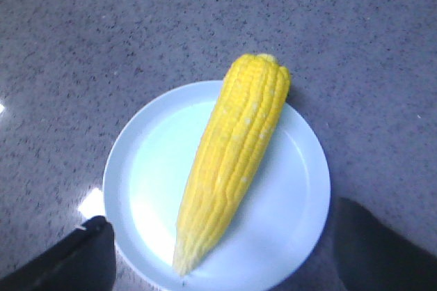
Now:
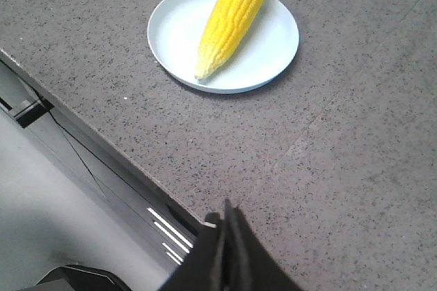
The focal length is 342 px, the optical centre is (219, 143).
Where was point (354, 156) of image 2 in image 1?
out of view
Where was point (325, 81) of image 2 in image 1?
hidden
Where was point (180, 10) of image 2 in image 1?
[153, 133]
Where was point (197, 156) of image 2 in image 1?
out of view
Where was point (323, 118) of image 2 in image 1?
out of view
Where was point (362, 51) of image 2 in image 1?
[432, 187]
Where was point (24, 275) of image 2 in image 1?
hidden
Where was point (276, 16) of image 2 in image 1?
[295, 135]
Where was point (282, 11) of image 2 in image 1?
[303, 130]
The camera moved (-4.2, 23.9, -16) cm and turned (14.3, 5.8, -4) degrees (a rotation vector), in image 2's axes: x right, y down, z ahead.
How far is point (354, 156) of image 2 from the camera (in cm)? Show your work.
In image 1: out of view, so can't triangulate
Estimated depth ≈ 36.5 cm
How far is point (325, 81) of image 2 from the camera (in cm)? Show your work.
In image 1: hidden, so can't triangulate
Estimated depth ≈ 41.6 cm
